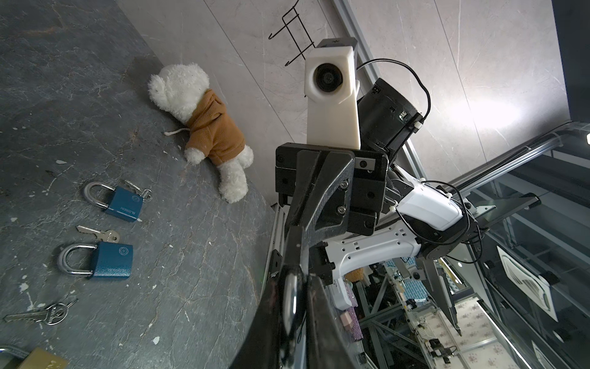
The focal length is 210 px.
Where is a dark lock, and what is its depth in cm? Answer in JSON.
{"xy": [111, 260], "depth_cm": 22.8}
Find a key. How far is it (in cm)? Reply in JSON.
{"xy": [109, 236], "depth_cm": 25.0}
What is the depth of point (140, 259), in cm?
26.8
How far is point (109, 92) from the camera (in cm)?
35.6
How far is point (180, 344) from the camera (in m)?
0.259
